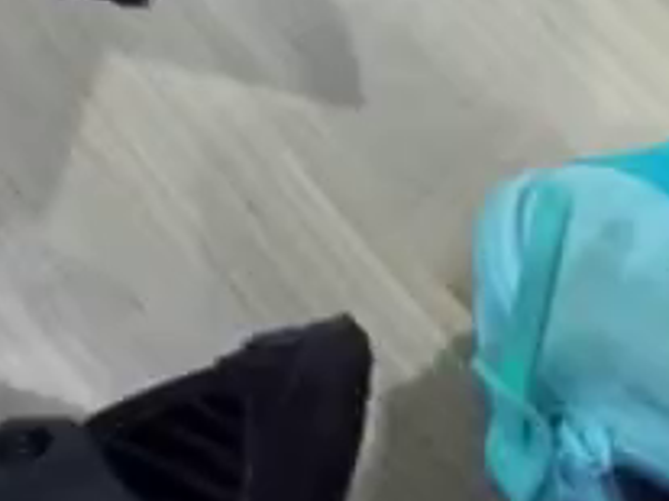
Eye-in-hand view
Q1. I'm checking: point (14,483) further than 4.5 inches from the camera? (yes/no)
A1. yes

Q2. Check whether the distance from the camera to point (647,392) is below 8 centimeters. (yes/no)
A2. no

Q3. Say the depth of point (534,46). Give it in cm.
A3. 30.4

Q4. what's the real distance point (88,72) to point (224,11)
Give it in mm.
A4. 42

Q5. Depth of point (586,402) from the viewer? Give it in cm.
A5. 19.4

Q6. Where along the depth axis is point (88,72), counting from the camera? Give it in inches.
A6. 13.5

